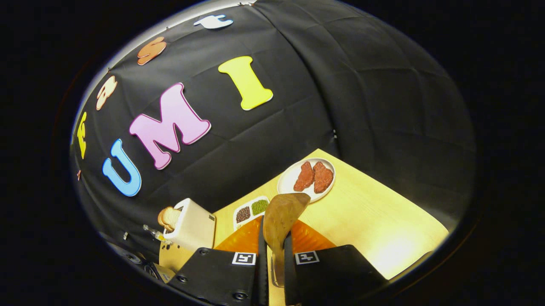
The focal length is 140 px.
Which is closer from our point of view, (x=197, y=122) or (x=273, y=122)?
(x=197, y=122)

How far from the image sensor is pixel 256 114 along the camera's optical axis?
60.9 cm

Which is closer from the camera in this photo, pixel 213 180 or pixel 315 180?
pixel 315 180

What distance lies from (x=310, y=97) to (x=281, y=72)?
23.2 cm

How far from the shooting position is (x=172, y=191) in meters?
0.539

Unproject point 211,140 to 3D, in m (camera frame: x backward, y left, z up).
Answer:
(-0.564, 0.278, 0.085)

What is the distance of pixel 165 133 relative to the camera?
0.463 meters

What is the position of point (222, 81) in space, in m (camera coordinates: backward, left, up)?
(-0.499, 0.233, 0.388)

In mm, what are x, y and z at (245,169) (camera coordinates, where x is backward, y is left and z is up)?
(-667, 138, -72)

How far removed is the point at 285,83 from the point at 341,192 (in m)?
0.628

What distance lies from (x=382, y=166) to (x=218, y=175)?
0.948m

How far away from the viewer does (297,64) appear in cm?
59.7

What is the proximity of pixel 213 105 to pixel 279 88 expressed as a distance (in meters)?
0.337

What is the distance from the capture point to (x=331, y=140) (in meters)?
0.838

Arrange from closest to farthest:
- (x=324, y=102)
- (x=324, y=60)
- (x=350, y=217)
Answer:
(x=350, y=217)
(x=324, y=60)
(x=324, y=102)

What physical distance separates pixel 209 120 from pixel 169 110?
0.699ft

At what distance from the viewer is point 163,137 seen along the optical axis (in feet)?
1.521

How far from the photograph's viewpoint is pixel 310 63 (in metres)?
0.573

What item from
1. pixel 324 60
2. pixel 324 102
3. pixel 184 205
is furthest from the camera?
pixel 324 102

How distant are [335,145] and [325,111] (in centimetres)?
28.1

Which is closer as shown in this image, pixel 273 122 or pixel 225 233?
pixel 225 233

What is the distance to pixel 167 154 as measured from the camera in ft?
1.614

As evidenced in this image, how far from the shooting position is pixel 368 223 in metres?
0.218
